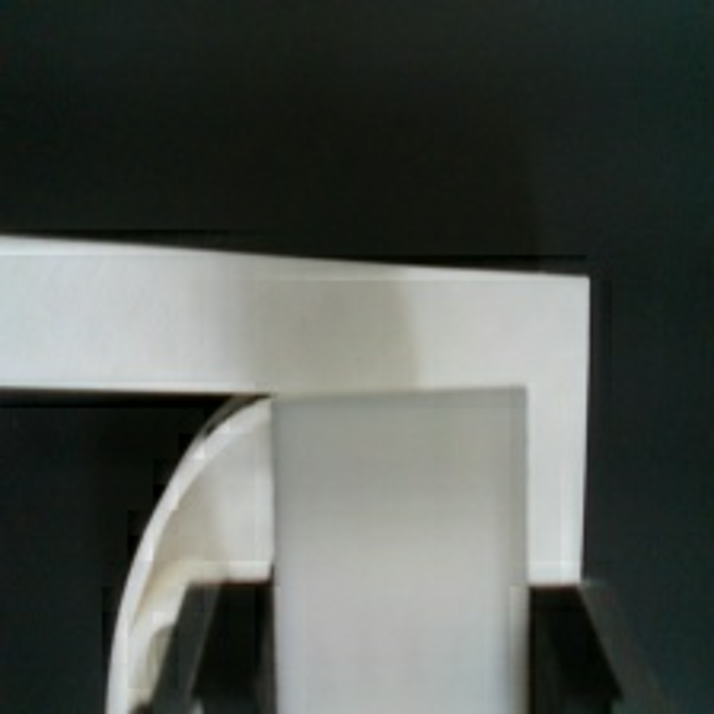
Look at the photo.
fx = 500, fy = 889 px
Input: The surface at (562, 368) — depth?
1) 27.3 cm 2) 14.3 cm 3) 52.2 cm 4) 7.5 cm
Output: 2
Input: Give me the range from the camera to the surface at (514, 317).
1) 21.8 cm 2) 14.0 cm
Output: 2
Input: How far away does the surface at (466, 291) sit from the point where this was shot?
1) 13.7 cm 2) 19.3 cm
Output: 1
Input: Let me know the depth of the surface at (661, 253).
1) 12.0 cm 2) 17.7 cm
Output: 2
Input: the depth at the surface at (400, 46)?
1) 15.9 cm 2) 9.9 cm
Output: 1
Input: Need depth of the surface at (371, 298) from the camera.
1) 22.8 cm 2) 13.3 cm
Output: 2
